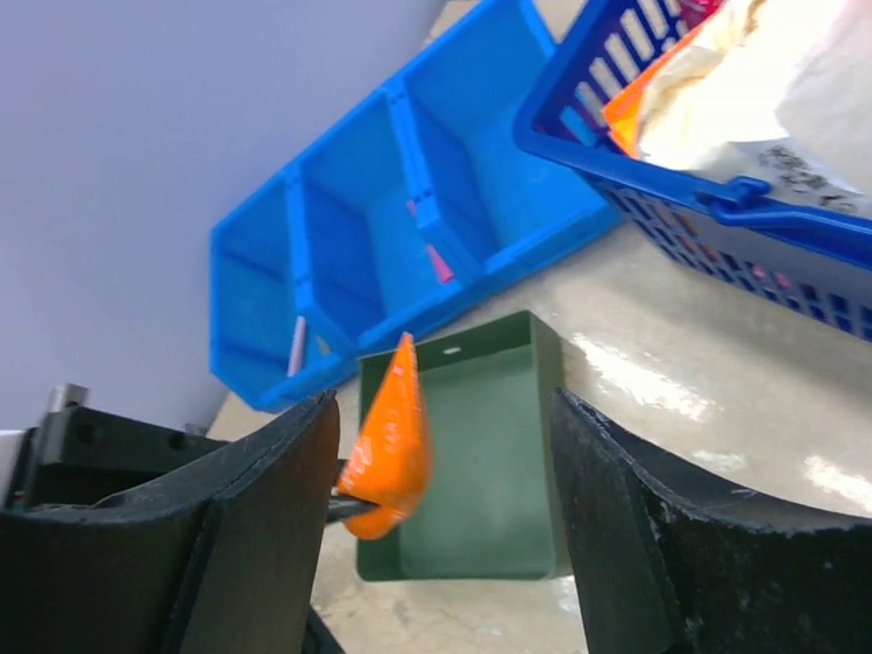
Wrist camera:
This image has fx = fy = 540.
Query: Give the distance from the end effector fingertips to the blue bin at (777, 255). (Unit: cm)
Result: 21.6
